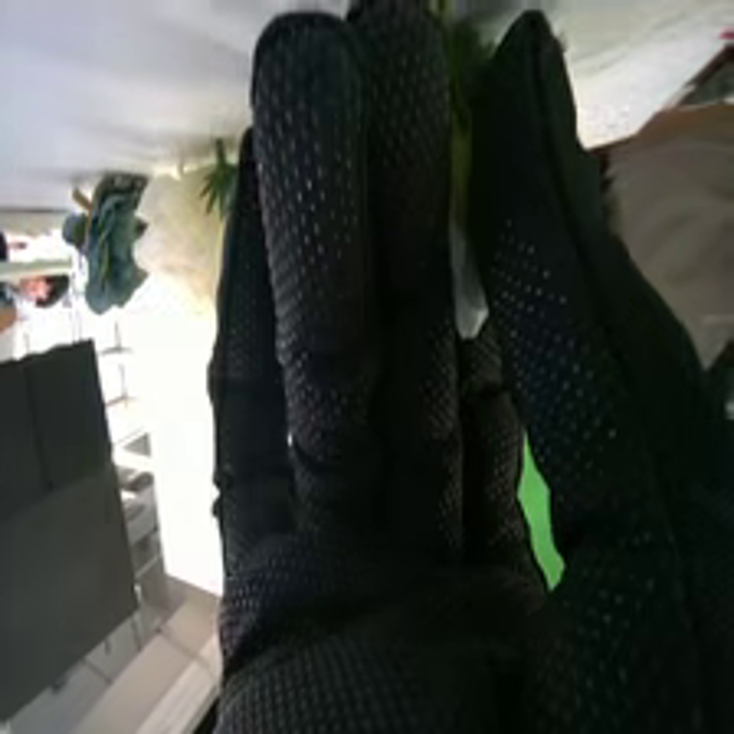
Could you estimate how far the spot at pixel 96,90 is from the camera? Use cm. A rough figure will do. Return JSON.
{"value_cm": 10}

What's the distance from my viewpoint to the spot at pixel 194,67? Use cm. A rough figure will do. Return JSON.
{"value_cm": 10}

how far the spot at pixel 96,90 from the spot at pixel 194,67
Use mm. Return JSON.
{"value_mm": 32}

